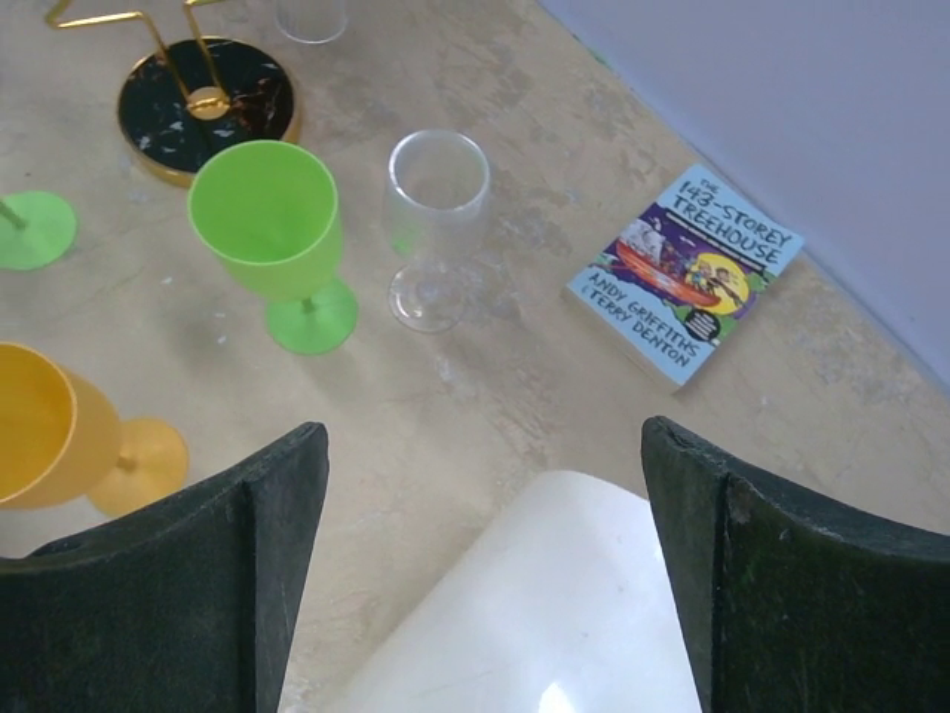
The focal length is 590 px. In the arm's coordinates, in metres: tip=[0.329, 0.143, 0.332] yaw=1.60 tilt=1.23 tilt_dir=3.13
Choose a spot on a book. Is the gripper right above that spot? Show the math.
Book: pixel (677, 281)
Where the gripper would land: (430, 520)
Offset right in the image ≈ 0.212 m
Offset up in the image ≈ 0.206 m
Image right, in the arm's axes = (cos(yaw), sin(yaw)) = (cos(1.60), sin(1.60)) = (-0.029, 1.000)
Image up, in the arm's axes = (-sin(yaw), cos(yaw)) = (-1.000, -0.029)
Move = offset right * image right + offset up * image up = 0.212 * (-0.029, 1.000) + 0.206 * (-1.000, -0.029) = (-0.212, 0.206) m
Target = tip + move = (0.329, 0.143) + (-0.212, 0.206) = (0.117, 0.349) m
Length of the move = sqrt((-0.212)^2 + 0.206^2) = 0.296 m
Lined up (within 0.02 m)? 0.296 >= 0.02, so no
